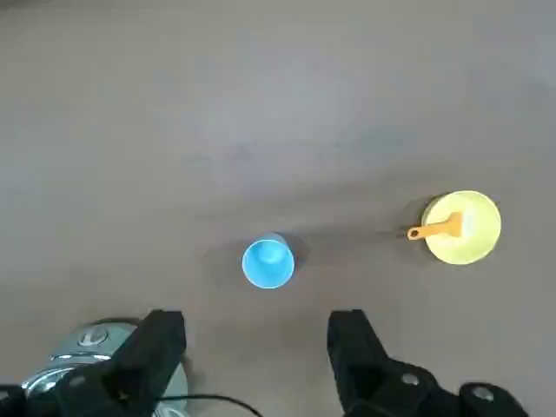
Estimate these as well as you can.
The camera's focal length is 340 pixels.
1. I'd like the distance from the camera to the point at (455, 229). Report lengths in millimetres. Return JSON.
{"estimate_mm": 543}
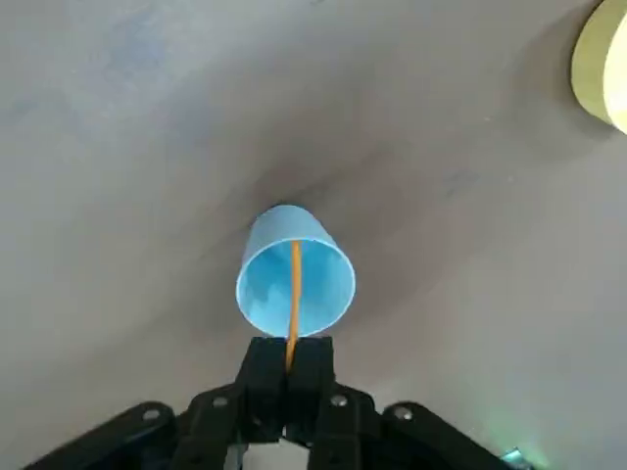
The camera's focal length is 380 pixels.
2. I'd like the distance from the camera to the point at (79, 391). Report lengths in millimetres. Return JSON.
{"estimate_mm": 347}
